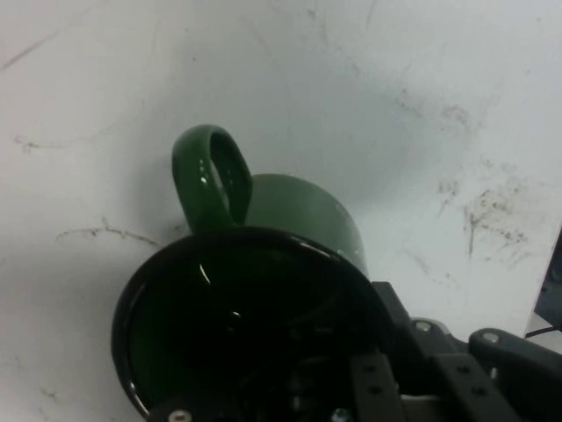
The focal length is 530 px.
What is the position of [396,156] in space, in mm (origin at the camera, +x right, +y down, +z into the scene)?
(52, -25, 241)

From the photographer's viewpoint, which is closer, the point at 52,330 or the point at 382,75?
the point at 382,75

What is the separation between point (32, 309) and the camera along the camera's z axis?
0.865 feet

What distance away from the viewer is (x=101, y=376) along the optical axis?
10.68 inches

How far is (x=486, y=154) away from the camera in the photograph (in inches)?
9.45

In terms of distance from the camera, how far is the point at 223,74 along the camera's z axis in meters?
0.23

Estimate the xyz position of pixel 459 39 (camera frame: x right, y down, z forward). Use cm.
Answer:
(7.6, -7.3, 22.9)

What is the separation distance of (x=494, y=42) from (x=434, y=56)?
2.6 centimetres

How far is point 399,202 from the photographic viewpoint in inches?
9.70

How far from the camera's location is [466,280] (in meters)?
0.25

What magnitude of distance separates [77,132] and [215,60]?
0.07 metres

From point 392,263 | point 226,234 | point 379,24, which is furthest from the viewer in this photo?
point 392,263

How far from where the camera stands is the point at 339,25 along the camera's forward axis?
0.23 m

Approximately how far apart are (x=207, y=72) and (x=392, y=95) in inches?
3.23

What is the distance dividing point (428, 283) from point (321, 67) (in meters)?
0.11

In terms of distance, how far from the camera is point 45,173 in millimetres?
248

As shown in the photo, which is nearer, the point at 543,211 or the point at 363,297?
the point at 363,297
